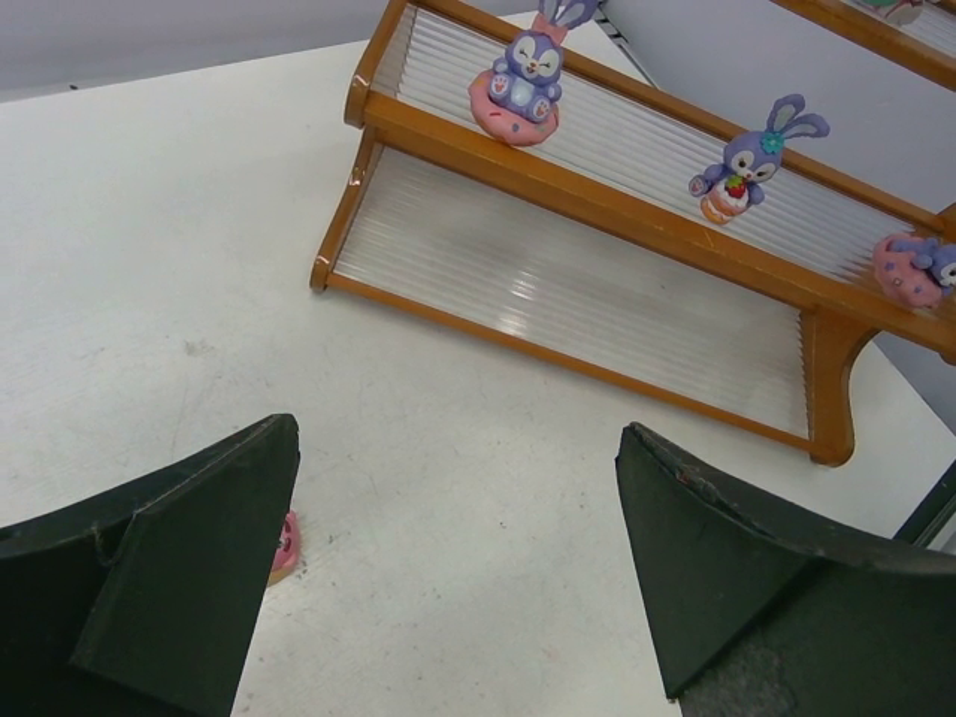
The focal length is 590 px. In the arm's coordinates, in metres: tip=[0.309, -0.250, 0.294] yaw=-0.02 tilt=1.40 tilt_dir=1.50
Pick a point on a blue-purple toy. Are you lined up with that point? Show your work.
Blue-purple toy: at (728, 187)
Where the gripper would land if lowered straight down: (339, 587)
Error right in the image ≈ 0.207 m
Error up in the image ≈ 0.239 m
Image right, in the arm's axes = (cos(yaw), sin(yaw)) = (cos(-0.02), sin(-0.02)) = (1.000, -0.020)
Image up, in the arm's axes = (-sin(yaw), cos(yaw)) = (0.020, 1.000)
Move = error right × image right + error up × image up = 0.207 × (1.000, -0.020) + 0.239 × (0.020, 1.000) = (0.212, 0.235) m
Goal = tip + move = (0.309, -0.250) + (0.212, 0.235) = (0.521, -0.015) m
Length of the move = √(0.212² + 0.235²) = 0.316 m
Lined up (within 0.02 m)? 0.316 ≥ 0.02, so no
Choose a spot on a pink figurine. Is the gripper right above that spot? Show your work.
Pink figurine: at (290, 553)
Where the gripper would land if lowered straight down: (339, 587)
Error right in the image ≈ -0.034 m
Error up in the image ≈ 0.013 m
Image right, in the arm's axes = (cos(yaw), sin(yaw)) = (cos(-0.02), sin(-0.02)) = (1.000, -0.020)
Image up, in the arm's axes = (-sin(yaw), cos(yaw)) = (0.020, 1.000)
Move = error right × image right + error up × image up = -0.034 × (1.000, -0.020) + 0.013 × (0.020, 1.000) = (-0.034, 0.014) m
Goal = tip + move = (0.309, -0.250) + (-0.034, 0.014) = (0.275, -0.236) m
Length of the move = √((-0.034)² + 0.014²) = 0.037 m
Lined up (within 0.02 m)? 0.037 ≥ 0.02, so no
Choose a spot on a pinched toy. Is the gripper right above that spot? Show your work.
Pinched toy: at (516, 96)
Where the gripper would land if lowered straight down: (339, 587)
Error right in the image ≈ 0.056 m
Error up in the image ≈ 0.266 m
Image right, in the arm's axes = (cos(yaw), sin(yaw)) = (cos(-0.02), sin(-0.02)) = (1.000, -0.020)
Image up, in the arm's axes = (-sin(yaw), cos(yaw)) = (0.020, 1.000)
Move = error right × image right + error up × image up = 0.056 × (1.000, -0.020) + 0.266 × (0.020, 1.000) = (0.061, 0.265) m
Goal = tip + move = (0.309, -0.250) + (0.061, 0.265) = (0.370, 0.015) m
Length of the move = √(0.061² + 0.265²) = 0.272 m
Lined up (within 0.02 m)? 0.272 ≥ 0.02, so no
